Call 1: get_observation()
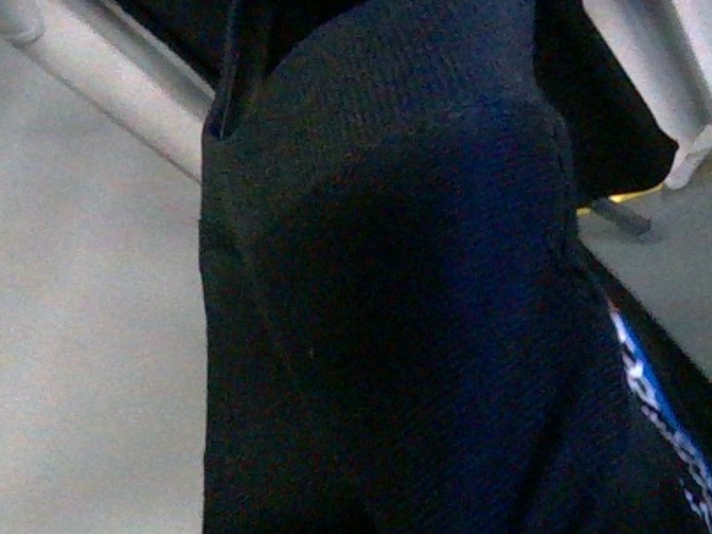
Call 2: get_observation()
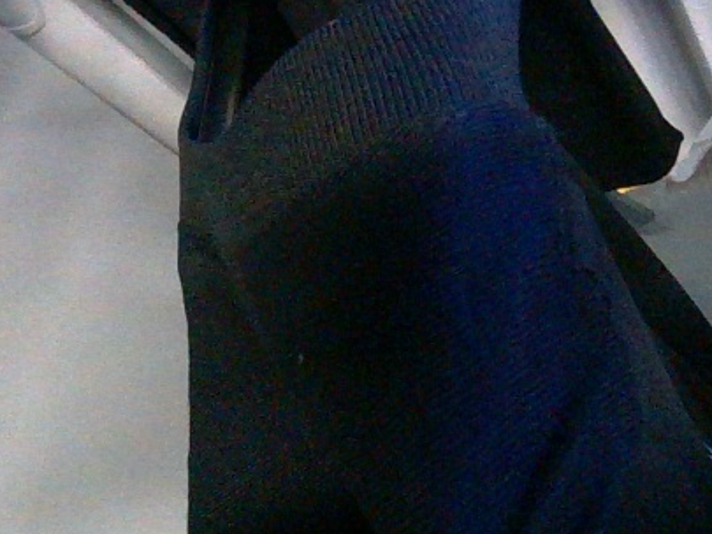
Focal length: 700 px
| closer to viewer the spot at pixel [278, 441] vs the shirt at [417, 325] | the shirt at [417, 325] |
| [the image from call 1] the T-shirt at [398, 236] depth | 0.070 meters |
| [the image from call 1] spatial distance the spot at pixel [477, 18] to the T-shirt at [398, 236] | 0.026 meters |
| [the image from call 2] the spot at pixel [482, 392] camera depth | 0.067 meters |
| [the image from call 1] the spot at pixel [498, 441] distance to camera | 0.068 meters |
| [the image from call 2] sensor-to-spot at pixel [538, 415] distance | 0.068 meters |
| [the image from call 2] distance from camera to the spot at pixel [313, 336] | 0.077 meters |
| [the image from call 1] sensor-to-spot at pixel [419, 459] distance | 0.069 meters |
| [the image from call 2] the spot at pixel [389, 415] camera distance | 0.070 meters |
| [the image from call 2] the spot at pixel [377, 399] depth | 0.071 meters |
